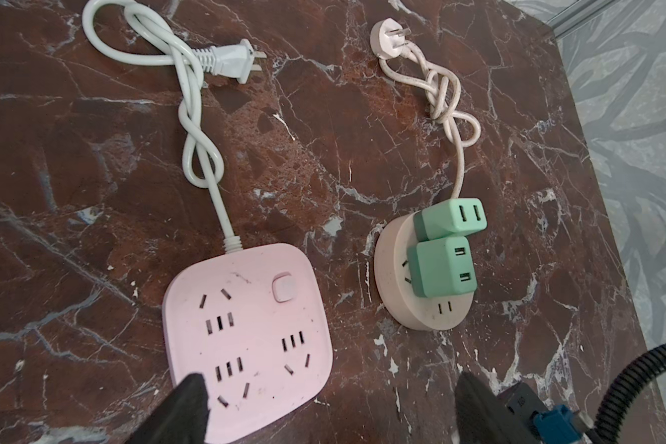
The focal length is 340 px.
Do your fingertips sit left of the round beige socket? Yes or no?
yes

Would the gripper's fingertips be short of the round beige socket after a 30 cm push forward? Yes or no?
no

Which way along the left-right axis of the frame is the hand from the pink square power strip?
right

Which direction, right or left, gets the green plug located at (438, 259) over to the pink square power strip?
left

